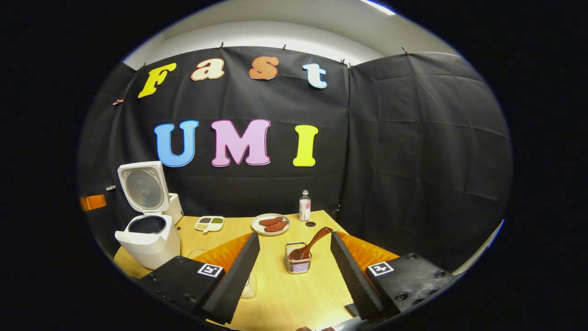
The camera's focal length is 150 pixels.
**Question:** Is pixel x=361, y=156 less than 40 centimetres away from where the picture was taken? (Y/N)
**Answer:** N.

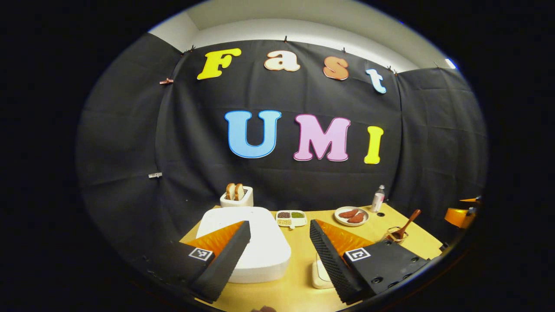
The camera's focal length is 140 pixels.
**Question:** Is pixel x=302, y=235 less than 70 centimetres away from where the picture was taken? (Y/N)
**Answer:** Y.

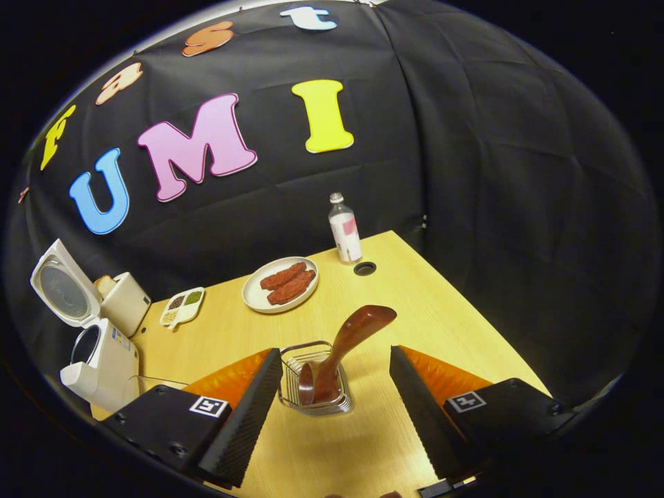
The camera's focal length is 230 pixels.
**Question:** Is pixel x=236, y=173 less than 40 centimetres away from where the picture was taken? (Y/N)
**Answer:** N.

